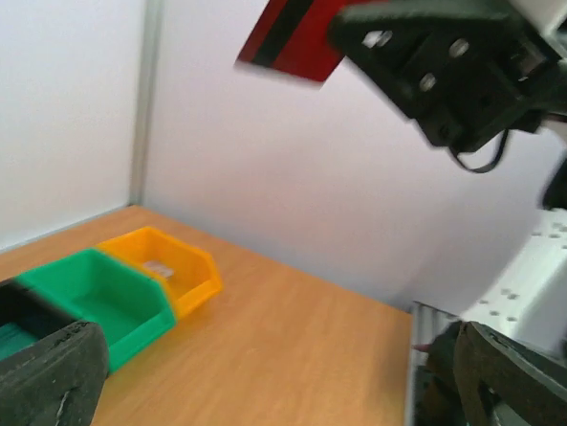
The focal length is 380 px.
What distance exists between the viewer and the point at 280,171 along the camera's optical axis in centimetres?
81.8

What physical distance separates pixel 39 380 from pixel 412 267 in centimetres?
78.5

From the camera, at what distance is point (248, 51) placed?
0.520 ft

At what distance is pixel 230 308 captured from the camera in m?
0.65

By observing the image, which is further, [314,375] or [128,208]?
[128,208]

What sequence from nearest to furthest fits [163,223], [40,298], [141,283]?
[40,298] < [141,283] < [163,223]

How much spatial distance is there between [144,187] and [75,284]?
1.434 feet

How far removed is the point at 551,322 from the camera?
72.1 cm

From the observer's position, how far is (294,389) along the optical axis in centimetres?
51.9

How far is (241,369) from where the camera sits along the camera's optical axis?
0.53 meters

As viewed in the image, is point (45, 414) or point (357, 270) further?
point (357, 270)

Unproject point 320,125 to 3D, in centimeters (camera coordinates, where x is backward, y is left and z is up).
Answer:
(-76.1, -7.6, 17.7)

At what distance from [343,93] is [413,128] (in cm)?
14.9

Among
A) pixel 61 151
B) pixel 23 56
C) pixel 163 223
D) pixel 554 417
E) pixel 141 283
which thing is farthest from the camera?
pixel 163 223

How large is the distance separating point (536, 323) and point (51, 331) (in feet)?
2.72

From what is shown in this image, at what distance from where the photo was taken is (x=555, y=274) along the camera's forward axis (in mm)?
446

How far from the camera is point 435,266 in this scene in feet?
2.51

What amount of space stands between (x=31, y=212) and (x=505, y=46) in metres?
0.79

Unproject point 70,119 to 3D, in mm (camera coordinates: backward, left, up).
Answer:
(-717, 416, 183)

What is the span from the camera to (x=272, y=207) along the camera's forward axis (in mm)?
845

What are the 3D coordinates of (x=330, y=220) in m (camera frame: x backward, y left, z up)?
(-0.807, -0.100, -0.016)

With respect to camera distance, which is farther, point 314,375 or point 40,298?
point 314,375

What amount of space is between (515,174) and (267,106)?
0.49 m
